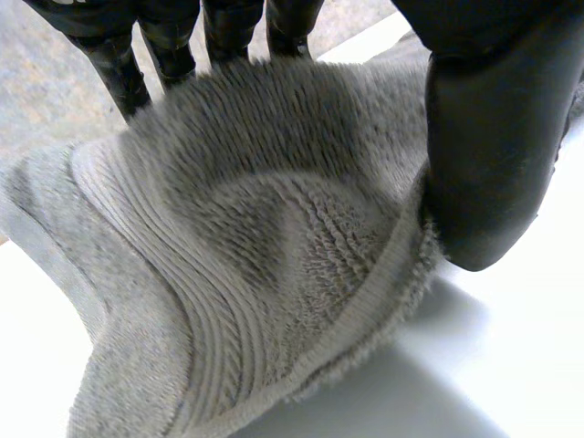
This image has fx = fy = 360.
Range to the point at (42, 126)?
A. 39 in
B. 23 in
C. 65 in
B
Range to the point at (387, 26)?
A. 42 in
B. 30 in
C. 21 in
B
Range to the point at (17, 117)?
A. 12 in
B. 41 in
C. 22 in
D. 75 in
C
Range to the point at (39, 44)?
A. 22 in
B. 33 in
A
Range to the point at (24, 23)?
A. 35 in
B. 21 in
B
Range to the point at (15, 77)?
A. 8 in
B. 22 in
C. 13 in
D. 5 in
B
